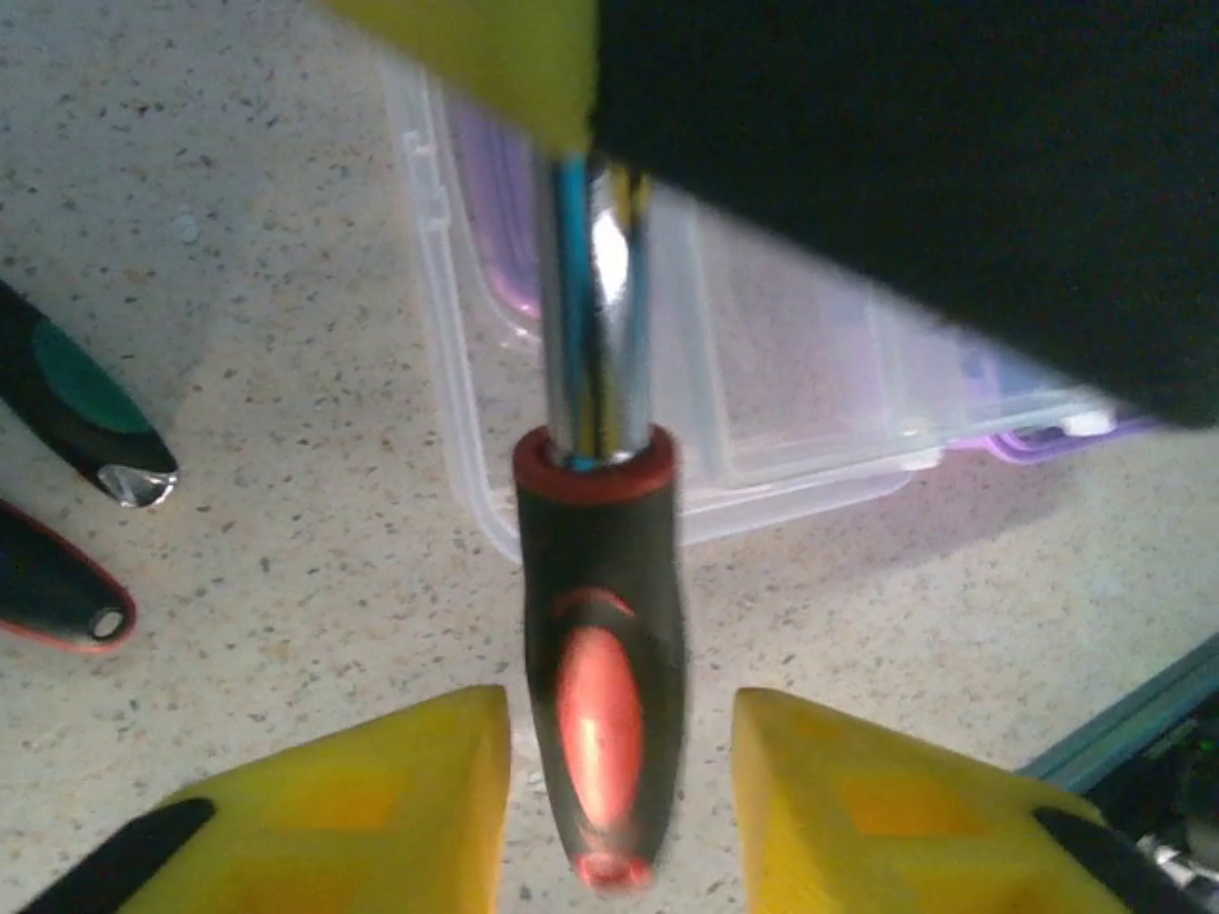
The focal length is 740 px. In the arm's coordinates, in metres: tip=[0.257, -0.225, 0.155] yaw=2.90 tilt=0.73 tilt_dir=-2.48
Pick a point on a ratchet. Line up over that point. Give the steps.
Ratchet: pixel (606, 631)
Where the gripper would land: (619, 728)
Gap right in the picture ≈ -0.012 m
Gap up in the picture ≈ 0.016 m
Picture right, in the arm's axes = (cos(yaw), sin(yaw)) = (cos(2.90), sin(2.90)) = (-0.971, 0.239)
Picture up, in the arm's axes = (-sin(yaw), cos(yaw)) = (-0.239, -0.971)
Move = gap right × picture right + gap up × picture up = -0.012 × (-0.971, 0.239) + 0.016 × (-0.239, -0.971) = (0.008, -0.018) m
Target = tip + move = (0.257, -0.225) + (0.008, -0.018) = (0.265, -0.243) m
Length of the move = √(0.008² + (-0.018)²) = 0.01970 m
Lined up already (within 0.02 m)? 0.01970 < 0.02, so yes
